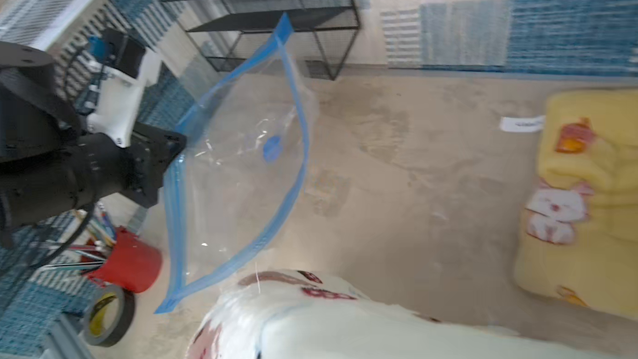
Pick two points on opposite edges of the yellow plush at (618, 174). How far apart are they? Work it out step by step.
Real span: about 25.1 cm
Edges: (618, 90), (618, 314)
Apparent span = 314 - 90 = 224 px
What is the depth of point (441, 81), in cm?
54.5
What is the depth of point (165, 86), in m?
0.77
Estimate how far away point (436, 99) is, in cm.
53.3
